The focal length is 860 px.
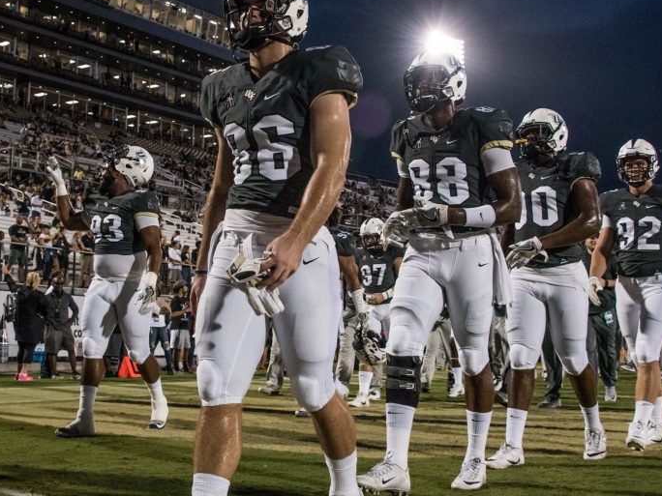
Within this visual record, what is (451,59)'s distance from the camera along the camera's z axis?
18.6 feet

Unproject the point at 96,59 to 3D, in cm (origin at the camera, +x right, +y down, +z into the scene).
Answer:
(-1763, -1420, 6449)

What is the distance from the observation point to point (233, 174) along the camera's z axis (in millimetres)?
4072

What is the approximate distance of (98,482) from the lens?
5.27m

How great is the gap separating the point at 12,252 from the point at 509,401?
14026mm

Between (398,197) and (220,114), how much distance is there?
8.75ft

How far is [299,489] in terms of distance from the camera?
5117 millimetres

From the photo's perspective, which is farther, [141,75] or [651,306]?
[141,75]

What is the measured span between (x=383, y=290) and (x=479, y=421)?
727 cm

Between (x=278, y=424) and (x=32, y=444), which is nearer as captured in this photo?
(x=32, y=444)

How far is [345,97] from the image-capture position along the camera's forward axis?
366 centimetres

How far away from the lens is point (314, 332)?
362 centimetres

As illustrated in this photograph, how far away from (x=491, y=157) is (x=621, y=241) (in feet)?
9.75

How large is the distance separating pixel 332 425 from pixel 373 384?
9.68 m

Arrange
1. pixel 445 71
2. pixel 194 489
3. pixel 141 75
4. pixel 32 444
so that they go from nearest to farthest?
pixel 194 489
pixel 445 71
pixel 32 444
pixel 141 75

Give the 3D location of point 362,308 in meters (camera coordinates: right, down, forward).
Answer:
(0.28, 0.54, 7.59)

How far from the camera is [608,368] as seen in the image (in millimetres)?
12744

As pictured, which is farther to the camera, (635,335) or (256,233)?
(635,335)

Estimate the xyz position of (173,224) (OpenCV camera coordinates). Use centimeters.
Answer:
(-618, -92, 3395)

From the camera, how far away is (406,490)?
16.2 feet

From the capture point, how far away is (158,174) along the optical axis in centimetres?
4830

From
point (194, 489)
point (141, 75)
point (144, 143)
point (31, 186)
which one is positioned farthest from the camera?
point (141, 75)

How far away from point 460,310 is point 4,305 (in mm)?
14436
